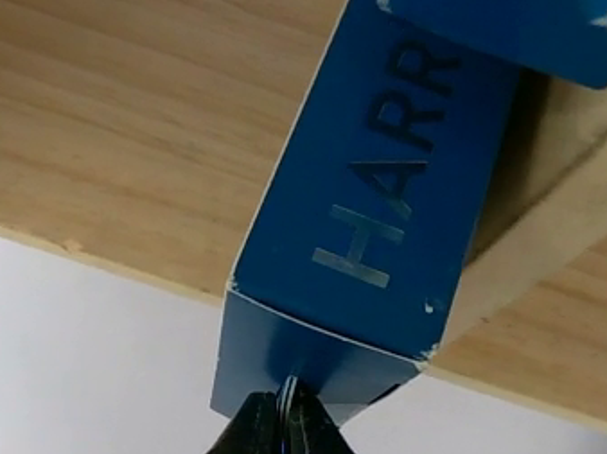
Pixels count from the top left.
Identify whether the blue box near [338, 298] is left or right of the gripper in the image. Looks like right.
